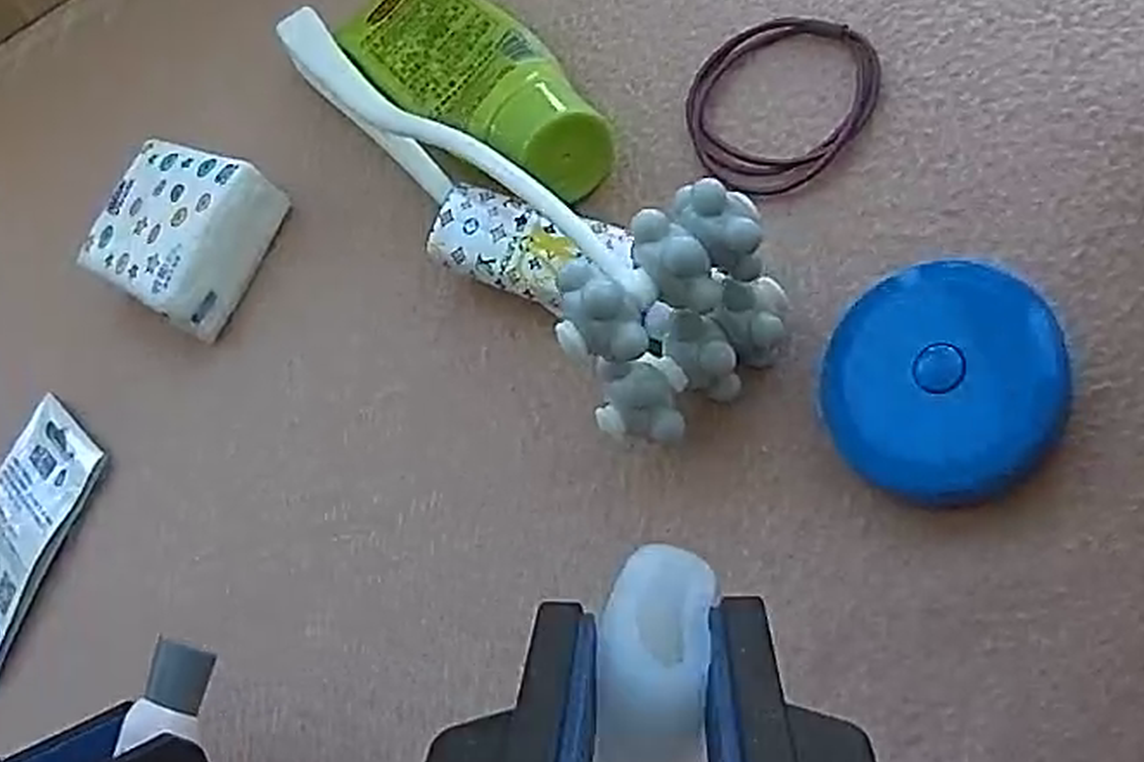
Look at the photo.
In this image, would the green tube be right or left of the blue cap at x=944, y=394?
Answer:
Left.
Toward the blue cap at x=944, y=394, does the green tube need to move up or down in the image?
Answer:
Down.
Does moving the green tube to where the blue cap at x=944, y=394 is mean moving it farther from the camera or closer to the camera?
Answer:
Closer.
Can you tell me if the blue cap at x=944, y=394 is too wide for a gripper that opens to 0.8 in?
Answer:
Yes.
